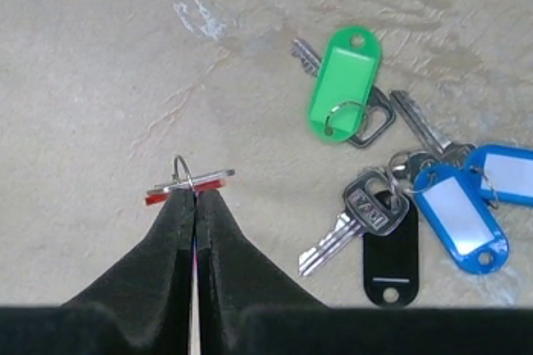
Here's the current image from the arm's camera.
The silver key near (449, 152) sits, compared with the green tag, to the right in the photo.
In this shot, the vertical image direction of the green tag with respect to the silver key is up.
